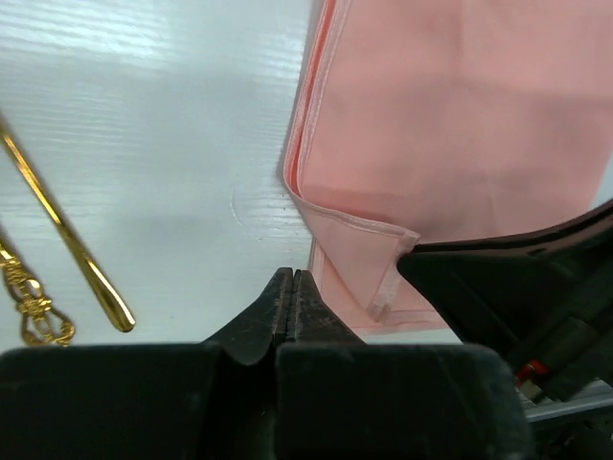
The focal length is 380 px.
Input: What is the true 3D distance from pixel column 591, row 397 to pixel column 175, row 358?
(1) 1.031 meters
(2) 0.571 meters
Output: 2
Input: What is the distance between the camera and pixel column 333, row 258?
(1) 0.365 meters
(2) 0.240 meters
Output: 2
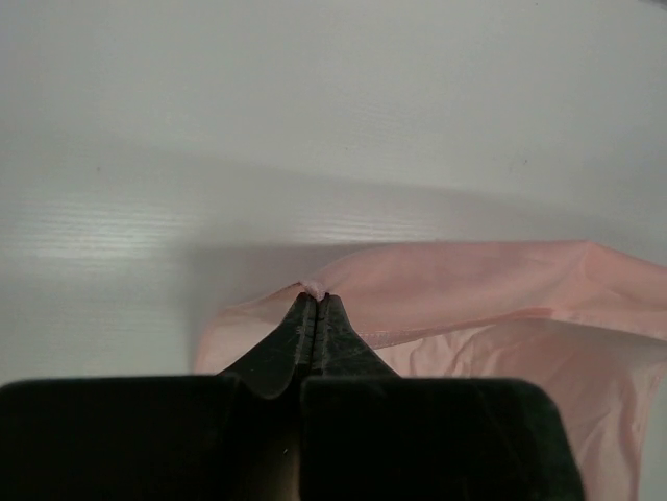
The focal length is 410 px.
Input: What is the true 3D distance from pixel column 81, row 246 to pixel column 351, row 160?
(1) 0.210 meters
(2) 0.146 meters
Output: 1
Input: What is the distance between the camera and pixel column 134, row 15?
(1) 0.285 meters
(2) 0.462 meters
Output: 1
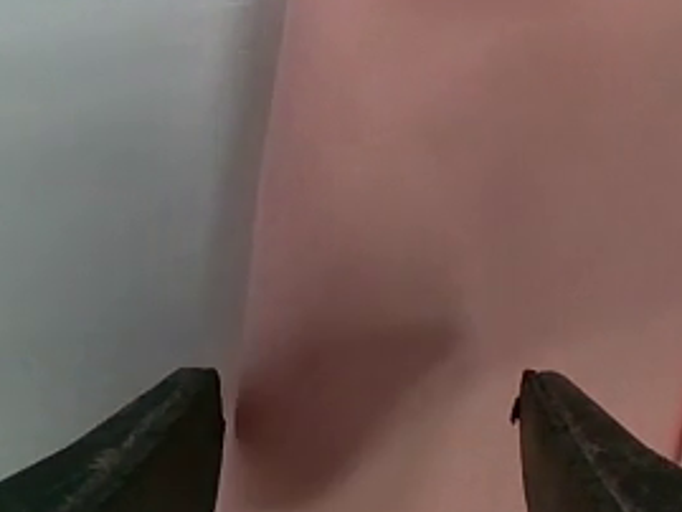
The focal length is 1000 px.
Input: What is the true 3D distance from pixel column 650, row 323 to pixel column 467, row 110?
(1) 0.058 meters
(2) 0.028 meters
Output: 1
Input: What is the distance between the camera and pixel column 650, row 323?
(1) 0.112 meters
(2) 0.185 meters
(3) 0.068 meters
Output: 2
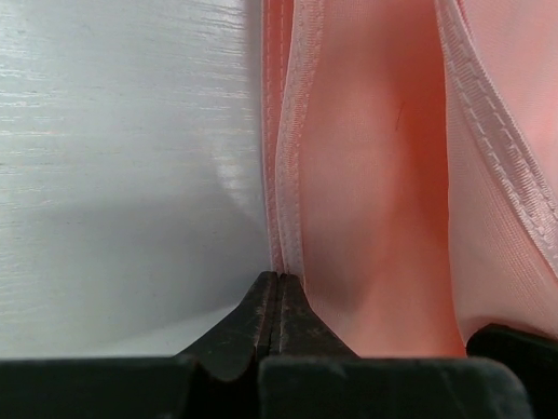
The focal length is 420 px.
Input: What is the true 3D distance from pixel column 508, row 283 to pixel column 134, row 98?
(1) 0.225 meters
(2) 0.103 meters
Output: 2
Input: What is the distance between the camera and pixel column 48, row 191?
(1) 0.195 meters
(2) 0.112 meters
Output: 2
